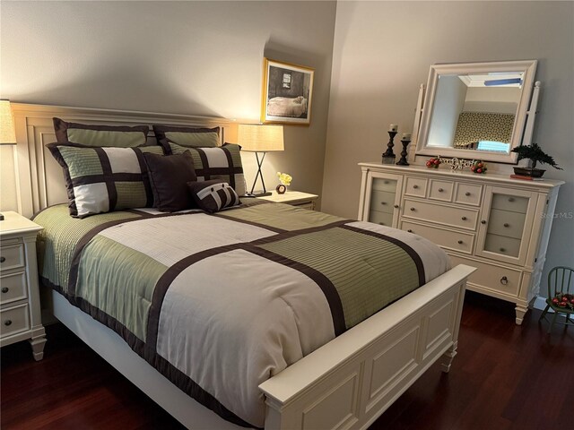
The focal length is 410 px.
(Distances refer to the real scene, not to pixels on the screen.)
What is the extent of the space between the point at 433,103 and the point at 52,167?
9.80 ft

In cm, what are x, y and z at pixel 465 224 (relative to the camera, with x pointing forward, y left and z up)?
(316, -137, -7)

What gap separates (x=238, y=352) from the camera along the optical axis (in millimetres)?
1198

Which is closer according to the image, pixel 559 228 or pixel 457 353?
pixel 457 353

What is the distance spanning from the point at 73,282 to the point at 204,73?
6.35 ft

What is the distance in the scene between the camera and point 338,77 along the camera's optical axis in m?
4.28

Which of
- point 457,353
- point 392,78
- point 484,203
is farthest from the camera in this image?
point 392,78

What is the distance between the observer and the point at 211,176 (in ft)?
8.94

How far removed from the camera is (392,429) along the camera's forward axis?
1823mm

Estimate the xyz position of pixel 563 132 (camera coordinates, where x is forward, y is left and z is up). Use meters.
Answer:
(3.03, -2.03, 0.61)

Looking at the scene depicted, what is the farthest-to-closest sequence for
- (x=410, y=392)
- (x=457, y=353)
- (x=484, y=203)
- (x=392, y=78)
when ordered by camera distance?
(x=392, y=78) → (x=484, y=203) → (x=457, y=353) → (x=410, y=392)

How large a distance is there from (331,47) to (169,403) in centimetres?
374

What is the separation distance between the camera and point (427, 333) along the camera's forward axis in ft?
6.29

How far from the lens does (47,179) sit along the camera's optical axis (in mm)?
2447

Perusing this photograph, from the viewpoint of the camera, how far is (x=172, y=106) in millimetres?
3039

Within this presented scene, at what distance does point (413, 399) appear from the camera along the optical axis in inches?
80.7

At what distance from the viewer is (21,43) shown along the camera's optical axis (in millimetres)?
2262

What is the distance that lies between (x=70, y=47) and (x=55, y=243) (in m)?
1.21

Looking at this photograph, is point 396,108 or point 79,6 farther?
point 396,108

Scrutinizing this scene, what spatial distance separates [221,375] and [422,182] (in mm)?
2593

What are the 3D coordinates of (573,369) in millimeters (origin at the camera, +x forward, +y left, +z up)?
(2396, -1663, -898)

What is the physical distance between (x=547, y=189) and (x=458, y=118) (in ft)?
3.26

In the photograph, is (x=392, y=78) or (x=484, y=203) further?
(x=392, y=78)
